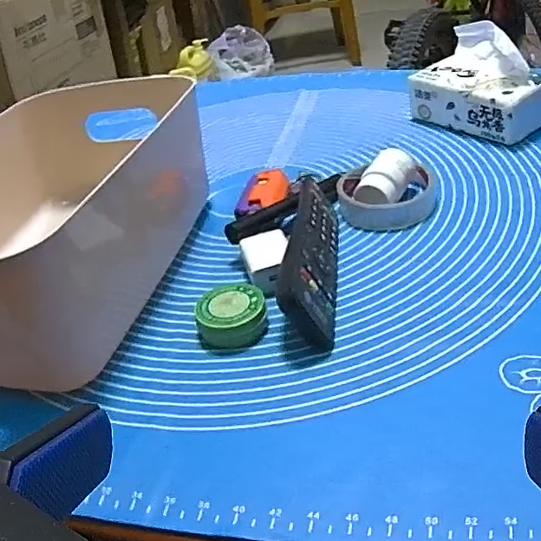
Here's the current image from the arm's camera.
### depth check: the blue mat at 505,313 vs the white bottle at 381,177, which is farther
The white bottle

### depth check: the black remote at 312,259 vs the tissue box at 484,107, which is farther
The tissue box

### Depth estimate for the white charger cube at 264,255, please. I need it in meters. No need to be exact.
0.47 meters

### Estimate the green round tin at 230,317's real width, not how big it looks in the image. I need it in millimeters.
47 millimeters

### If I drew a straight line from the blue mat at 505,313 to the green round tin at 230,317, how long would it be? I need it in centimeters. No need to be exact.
18 centimeters

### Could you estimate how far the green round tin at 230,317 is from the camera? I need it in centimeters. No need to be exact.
42 centimeters

